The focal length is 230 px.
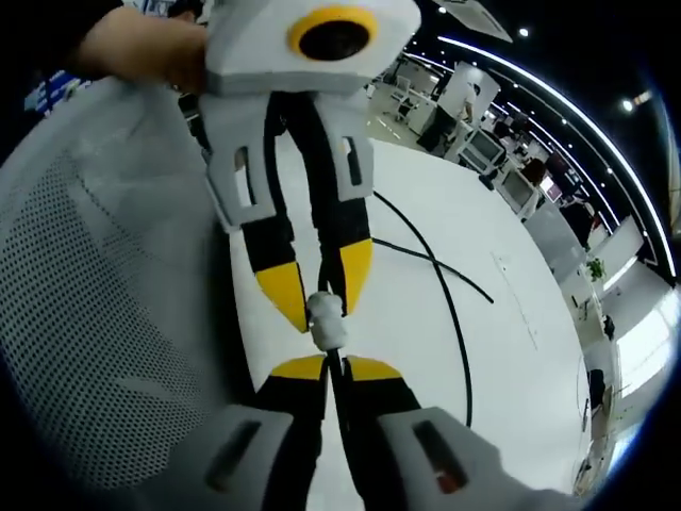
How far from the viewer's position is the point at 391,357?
25.0 centimetres

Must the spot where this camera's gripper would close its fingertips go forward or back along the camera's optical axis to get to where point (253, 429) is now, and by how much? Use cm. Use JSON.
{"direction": "back", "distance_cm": 7.8}

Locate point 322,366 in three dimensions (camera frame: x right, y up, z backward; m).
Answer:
(-0.008, -0.051, -0.097)

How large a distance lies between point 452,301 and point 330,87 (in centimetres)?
35.8

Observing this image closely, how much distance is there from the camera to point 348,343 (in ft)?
0.799

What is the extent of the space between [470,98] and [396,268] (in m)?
4.067

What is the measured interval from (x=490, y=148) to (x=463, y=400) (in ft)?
9.804

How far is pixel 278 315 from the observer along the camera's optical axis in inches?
9.21

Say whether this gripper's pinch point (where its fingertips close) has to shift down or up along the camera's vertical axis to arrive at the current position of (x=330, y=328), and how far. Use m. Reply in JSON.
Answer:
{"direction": "up", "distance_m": 0.026}

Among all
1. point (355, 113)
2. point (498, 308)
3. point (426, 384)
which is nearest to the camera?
point (355, 113)

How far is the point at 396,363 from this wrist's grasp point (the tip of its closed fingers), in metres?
0.153

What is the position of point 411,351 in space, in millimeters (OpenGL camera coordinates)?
(91, -121, -263)

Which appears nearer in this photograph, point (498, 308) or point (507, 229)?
point (498, 308)

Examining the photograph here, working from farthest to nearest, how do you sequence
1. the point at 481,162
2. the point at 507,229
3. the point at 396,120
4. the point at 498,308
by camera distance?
the point at 396,120, the point at 481,162, the point at 507,229, the point at 498,308

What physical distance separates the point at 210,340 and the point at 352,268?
6.68 inches

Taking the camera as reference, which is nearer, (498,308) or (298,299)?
(298,299)

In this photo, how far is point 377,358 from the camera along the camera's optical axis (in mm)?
244

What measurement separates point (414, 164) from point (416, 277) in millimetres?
438

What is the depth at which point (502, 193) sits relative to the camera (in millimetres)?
1884

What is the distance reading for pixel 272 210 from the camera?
0.297ft

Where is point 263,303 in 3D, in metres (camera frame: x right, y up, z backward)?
(-0.085, -0.050, -0.235)

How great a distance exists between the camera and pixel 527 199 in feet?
5.227

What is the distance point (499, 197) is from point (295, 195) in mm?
1035

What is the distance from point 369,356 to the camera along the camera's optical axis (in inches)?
9.56

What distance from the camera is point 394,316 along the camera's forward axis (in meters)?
0.286

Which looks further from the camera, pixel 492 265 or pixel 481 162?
pixel 481 162

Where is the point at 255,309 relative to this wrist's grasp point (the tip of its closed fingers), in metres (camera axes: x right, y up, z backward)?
(-0.096, 0.007, -0.103)
